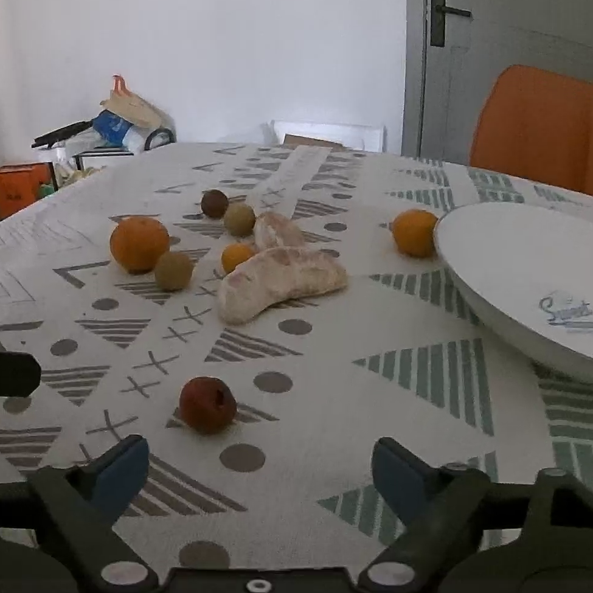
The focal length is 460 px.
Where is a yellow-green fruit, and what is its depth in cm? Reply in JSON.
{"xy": [173, 271], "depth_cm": 29.6}
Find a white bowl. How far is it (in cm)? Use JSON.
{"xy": [575, 296], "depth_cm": 27.2}
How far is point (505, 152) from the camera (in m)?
0.648
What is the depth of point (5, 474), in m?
0.181
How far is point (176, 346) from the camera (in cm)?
25.3
